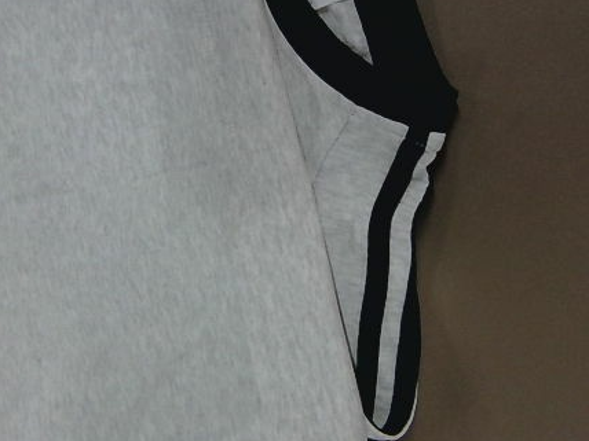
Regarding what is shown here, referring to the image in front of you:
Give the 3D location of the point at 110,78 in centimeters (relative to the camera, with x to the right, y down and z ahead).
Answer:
(-10.3, -8.0, 35.8)

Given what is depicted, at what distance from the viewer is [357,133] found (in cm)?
30.8

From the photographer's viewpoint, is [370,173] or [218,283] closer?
[370,173]

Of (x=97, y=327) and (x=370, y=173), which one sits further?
(x=97, y=327)

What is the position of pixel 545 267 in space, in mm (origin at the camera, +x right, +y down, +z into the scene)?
(114, 21, 285)

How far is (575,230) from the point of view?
0.279 meters

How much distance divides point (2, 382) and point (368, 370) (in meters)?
0.238

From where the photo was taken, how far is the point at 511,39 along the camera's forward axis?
0.916ft

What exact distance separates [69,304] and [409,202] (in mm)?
214

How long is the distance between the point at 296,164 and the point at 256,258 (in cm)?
5.4

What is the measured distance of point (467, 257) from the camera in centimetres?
29.8

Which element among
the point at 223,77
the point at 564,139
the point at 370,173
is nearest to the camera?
the point at 564,139

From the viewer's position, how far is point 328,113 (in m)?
0.313

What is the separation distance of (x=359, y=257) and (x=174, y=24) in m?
0.159

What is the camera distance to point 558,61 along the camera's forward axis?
0.896 feet

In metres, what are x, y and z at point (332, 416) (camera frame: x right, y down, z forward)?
(0.019, 0.099, 0.328)

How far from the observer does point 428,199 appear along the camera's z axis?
0.991ft

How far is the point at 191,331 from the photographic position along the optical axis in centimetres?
35.6

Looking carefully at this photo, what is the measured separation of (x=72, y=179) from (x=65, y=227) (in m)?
0.029

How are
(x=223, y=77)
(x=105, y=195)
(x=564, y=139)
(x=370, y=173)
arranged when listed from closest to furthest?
1. (x=564, y=139)
2. (x=370, y=173)
3. (x=223, y=77)
4. (x=105, y=195)

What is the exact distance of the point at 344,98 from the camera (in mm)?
308

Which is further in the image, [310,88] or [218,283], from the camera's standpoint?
[218,283]

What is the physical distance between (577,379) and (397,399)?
0.084 m
